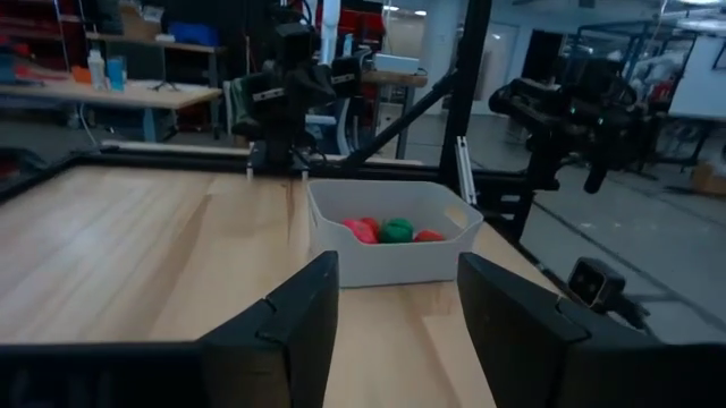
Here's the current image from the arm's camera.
Give me the fingertip distance to the tupperware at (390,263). I need it in cm.
Answer:
30.3 cm
